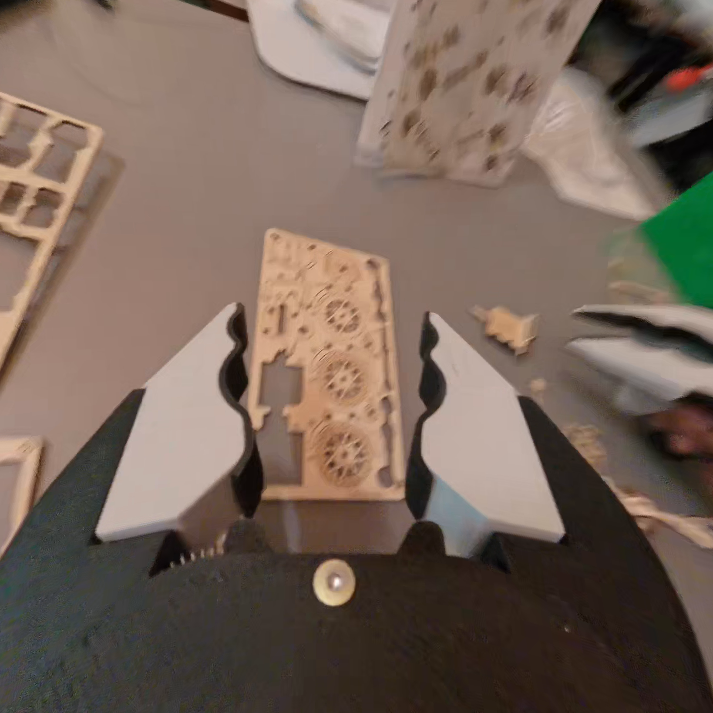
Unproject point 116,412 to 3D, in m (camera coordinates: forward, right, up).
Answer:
(0.081, -0.058, -0.013)

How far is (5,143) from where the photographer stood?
0.17m

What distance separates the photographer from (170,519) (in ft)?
0.20

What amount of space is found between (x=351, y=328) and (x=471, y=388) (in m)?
0.14

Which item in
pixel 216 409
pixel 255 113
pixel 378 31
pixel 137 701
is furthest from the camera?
pixel 378 31

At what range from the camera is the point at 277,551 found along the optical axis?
0.548 feet

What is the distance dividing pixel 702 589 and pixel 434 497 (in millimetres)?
333

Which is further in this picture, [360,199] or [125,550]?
[360,199]

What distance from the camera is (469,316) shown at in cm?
28.1

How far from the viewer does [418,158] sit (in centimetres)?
30.3

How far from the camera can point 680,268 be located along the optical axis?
448mm

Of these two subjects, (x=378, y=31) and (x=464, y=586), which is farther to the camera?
(x=378, y=31)

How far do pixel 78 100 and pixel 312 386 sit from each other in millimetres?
230

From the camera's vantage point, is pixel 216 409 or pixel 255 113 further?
pixel 255 113

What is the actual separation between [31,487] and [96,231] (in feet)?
0.43

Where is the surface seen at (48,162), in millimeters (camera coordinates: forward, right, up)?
(183, -173, 109)

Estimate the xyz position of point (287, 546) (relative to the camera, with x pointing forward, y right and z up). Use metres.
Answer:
(0.169, -0.033, -0.089)

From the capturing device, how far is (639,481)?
28.8cm

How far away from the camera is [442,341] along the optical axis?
0.11m

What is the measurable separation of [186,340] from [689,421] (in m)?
0.33

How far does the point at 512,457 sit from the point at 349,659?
0.05 m

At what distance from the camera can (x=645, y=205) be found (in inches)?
20.38

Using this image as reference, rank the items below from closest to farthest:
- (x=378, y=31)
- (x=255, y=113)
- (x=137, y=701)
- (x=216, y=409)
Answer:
1. (x=137, y=701)
2. (x=216, y=409)
3. (x=255, y=113)
4. (x=378, y=31)
